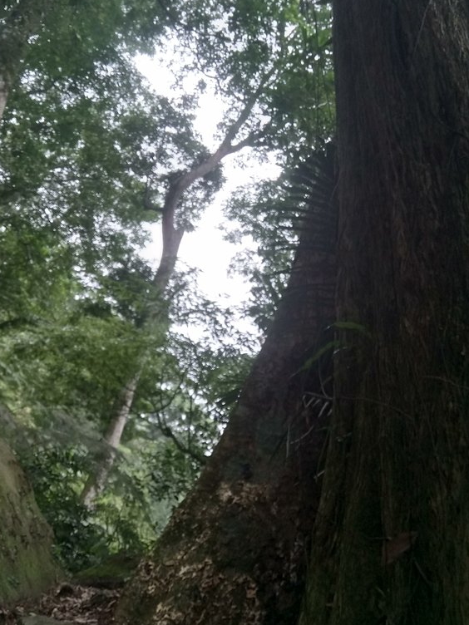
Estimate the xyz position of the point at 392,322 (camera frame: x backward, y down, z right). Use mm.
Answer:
(-2405, 38, 557)

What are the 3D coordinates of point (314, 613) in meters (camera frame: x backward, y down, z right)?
(-2.31, 1.05, 0.28)

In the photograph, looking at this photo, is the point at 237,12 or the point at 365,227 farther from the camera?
the point at 237,12

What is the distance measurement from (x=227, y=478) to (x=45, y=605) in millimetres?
1768

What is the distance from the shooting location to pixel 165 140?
16.1m

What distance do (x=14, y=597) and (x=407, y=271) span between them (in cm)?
349

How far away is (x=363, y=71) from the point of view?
2951 mm

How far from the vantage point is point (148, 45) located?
13.6 metres

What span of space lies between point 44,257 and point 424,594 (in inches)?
417

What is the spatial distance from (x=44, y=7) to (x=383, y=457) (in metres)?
7.34

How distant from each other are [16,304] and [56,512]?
417 centimetres

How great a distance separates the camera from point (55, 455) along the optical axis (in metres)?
8.31

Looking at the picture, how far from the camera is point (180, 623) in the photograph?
10.8 feet

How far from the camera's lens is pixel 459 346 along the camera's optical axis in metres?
2.22

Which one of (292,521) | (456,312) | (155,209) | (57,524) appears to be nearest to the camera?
(456,312)

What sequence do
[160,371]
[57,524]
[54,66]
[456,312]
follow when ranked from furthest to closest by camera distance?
1. [54,66]
2. [160,371]
3. [57,524]
4. [456,312]

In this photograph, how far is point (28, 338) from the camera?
32.8 ft

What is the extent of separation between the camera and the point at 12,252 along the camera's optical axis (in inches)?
428

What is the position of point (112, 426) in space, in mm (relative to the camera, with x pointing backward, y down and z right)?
(-10909, 1870, -1991)

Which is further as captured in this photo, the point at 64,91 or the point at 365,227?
the point at 64,91

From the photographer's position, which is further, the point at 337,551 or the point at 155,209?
the point at 155,209

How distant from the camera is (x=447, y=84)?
271 cm

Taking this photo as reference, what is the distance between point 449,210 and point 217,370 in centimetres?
678
